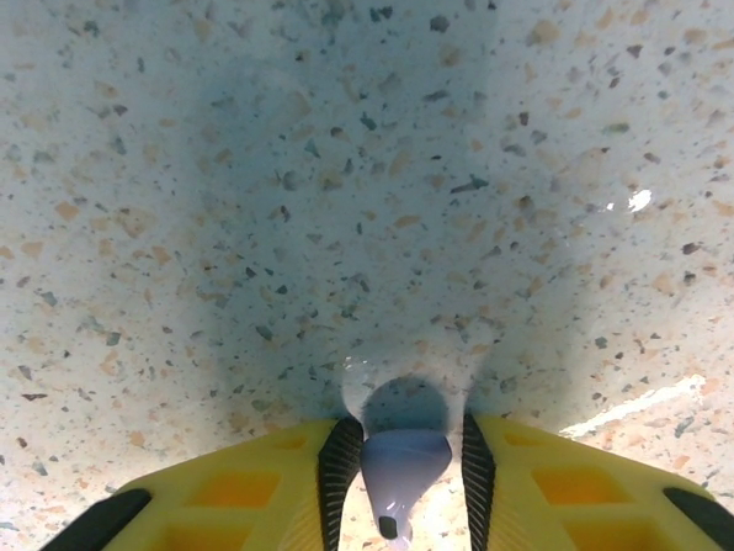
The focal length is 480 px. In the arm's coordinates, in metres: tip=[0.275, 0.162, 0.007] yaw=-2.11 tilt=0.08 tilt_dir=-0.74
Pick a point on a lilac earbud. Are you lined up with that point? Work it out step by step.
Lilac earbud: at (403, 461)
Going straight down, the gripper lands at: (403, 439)
Error right in the image ≈ -0.001 m
Error up in the image ≈ 0.003 m
Image right, in the arm's axes = (cos(yaw), sin(yaw)) = (cos(-2.11), sin(-2.11)) = (-0.513, -0.858)
Image up, in the arm's axes = (-sin(yaw), cos(yaw)) = (0.858, -0.513)
Move = error right × image right + error up × image up = -0.001 × (-0.513, -0.858) + 0.003 × (0.858, -0.513) = (0.003, -0.001) m
New position = tip + move = (0.275, 0.162) + (0.003, -0.001) = (0.278, 0.161) m
Length of the move = √(0.003² + (-0.001)²) = 0.003 m
Lined up (within 0.02 m)? 0.003 < 0.02, so yes
